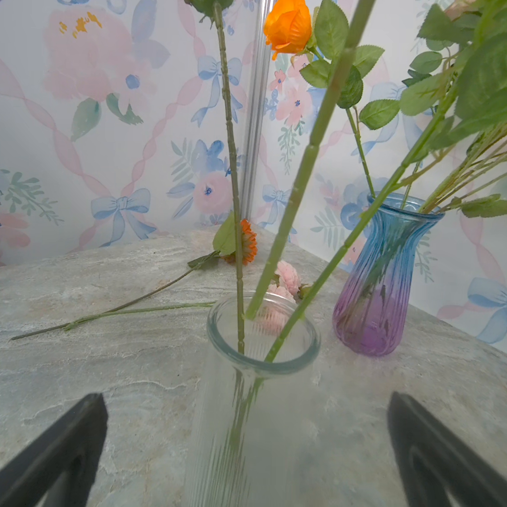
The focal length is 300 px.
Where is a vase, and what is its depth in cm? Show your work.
Pixel: (370, 312)
Opposite edges: (357, 352), (410, 197)
Apparent size = sqrt((410 - 357)^2 + (352 - 197)^2) = 164 px
True size: about 23.7 cm
Distance = focal length * true size / apparent size = 300 * 23.7 / 164 = 43.4 cm
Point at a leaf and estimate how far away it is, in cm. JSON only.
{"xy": [379, 111], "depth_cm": 37.9}
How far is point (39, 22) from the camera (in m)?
0.519
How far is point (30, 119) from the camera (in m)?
0.557
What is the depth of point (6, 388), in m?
0.343
